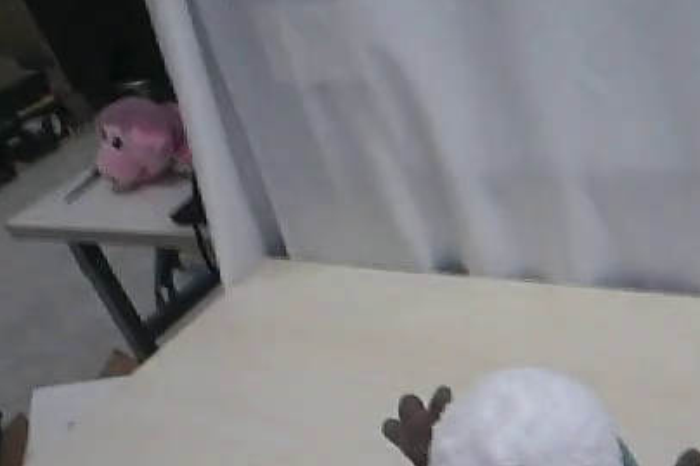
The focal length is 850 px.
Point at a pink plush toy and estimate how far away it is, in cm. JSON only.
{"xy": [141, 141], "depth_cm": 125.4}
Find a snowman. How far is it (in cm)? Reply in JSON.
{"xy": [539, 440], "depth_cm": 41.1}
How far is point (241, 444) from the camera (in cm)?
75.5
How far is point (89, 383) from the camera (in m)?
1.441
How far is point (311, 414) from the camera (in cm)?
76.8
